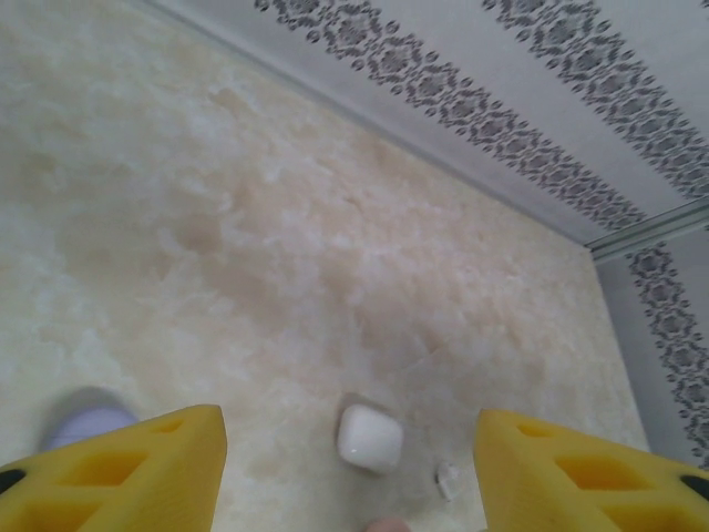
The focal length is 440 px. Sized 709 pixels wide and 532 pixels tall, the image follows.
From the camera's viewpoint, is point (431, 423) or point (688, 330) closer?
point (431, 423)

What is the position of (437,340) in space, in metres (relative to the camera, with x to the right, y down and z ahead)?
(0.096, 0.076, 0.464)

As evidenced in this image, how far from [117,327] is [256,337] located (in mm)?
98

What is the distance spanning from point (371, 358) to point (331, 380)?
0.168 feet

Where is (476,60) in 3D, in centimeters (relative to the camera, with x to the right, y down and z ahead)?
(14.6, -23.5, 48.6)

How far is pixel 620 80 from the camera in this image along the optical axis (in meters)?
0.518

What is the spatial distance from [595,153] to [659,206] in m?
0.245

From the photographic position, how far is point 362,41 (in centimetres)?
45.9

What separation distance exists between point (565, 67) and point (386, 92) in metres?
0.208

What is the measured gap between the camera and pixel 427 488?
1.262ft

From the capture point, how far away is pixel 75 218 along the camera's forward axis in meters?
0.285

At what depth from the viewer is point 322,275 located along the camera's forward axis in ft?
1.308

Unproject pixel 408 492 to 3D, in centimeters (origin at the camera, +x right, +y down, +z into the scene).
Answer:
(5.2, 19.1, 37.1)

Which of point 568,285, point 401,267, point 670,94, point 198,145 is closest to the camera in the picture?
point 198,145

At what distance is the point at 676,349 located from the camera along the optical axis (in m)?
0.752

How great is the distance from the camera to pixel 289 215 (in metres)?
0.400

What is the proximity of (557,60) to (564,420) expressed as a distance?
0.443m

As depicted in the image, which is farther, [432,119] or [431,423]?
[432,119]

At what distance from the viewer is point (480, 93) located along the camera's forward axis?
1.735 feet

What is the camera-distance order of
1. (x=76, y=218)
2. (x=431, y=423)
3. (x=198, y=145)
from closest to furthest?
(x=76, y=218)
(x=198, y=145)
(x=431, y=423)

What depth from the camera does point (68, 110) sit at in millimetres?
307

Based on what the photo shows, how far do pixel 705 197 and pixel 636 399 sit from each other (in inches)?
14.71

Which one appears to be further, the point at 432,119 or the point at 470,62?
the point at 432,119
